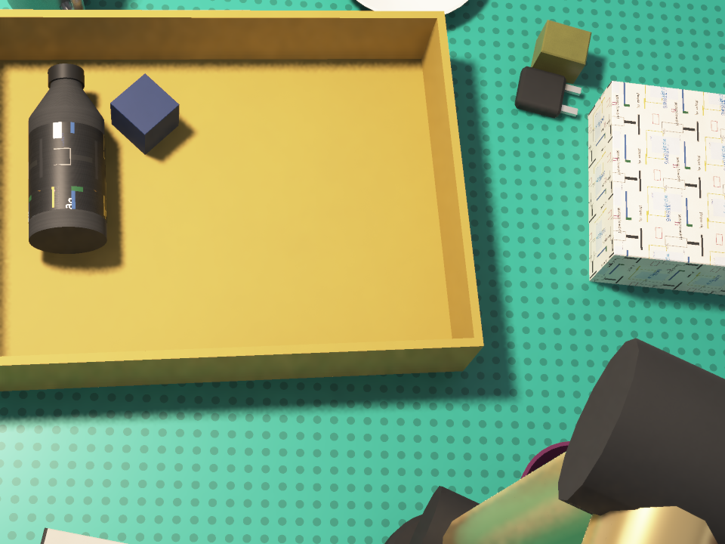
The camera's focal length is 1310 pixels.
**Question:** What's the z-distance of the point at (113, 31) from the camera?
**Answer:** 1103 millimeters.

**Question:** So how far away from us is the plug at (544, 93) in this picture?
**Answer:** 1188 millimeters.

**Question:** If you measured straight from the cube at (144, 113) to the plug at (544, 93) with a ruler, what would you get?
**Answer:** 359 millimeters.

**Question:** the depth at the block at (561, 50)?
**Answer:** 1176 millimeters.

